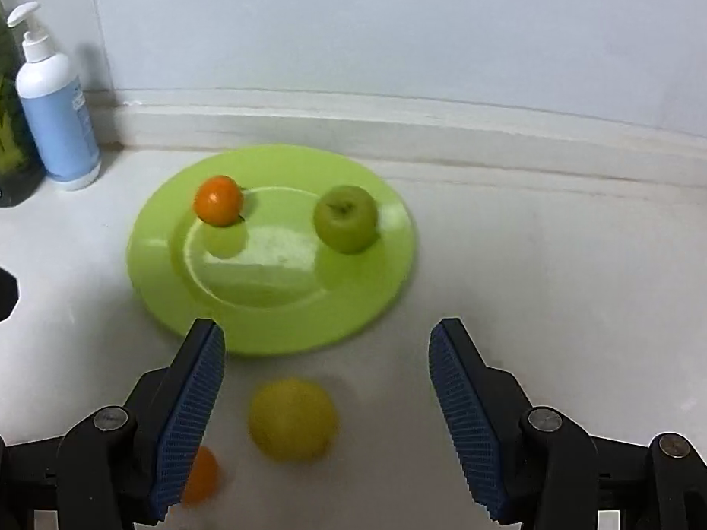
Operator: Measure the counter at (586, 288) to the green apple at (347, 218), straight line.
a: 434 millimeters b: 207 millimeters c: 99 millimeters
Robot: b
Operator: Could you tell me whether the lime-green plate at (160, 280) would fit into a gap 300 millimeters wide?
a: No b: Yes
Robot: b
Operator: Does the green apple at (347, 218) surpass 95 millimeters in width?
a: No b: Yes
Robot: a
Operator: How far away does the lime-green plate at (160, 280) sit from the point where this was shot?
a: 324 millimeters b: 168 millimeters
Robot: a
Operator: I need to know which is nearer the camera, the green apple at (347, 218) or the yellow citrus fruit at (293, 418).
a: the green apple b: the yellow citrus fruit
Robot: b
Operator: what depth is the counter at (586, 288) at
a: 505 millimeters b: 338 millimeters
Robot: b
